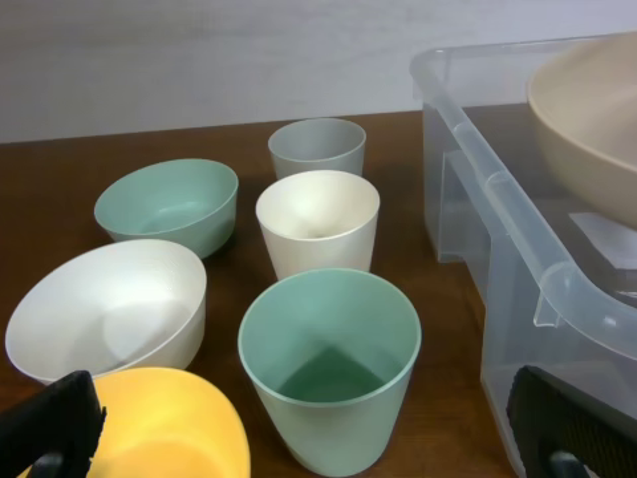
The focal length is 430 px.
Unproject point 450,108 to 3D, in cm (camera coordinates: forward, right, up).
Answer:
(22.3, 6.8, 6.7)

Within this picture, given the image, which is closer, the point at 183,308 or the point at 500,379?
the point at 500,379

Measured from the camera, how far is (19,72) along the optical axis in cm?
55.6

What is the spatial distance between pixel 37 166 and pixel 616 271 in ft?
2.07

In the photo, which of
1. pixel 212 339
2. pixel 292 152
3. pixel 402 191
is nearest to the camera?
pixel 212 339

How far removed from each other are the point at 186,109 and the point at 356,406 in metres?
0.52

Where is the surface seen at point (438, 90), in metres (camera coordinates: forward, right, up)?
(0.242, 0.067, 0.083)

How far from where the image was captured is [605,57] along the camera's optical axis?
287mm

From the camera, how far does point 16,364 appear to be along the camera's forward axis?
0.752 ft

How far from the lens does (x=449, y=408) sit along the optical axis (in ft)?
0.79

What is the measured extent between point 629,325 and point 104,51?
61.5 centimetres

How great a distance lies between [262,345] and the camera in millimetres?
208

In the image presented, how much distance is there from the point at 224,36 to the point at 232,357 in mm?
419

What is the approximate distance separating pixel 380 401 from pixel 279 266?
4.81 inches

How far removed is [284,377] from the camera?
234 millimetres

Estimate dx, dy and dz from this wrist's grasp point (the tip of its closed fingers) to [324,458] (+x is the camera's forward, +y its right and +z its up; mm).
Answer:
(101, 6, -67)

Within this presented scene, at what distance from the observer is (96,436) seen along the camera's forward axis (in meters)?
0.09

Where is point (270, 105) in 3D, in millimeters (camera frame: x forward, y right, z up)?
(583, -66, 181)

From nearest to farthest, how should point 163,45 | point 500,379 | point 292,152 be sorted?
point 500,379, point 292,152, point 163,45

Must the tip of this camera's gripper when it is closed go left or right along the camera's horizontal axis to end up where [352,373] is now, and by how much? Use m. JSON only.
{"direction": "right", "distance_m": 0.022}

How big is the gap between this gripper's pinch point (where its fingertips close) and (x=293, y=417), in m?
0.09

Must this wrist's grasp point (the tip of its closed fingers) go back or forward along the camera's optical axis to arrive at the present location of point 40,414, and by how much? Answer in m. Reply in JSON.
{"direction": "back", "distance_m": 0.021}

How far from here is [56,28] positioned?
525mm

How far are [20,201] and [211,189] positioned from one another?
0.24 m

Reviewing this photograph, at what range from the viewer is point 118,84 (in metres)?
0.57

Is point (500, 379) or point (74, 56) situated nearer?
point (500, 379)

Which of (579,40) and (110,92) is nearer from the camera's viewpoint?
(579,40)
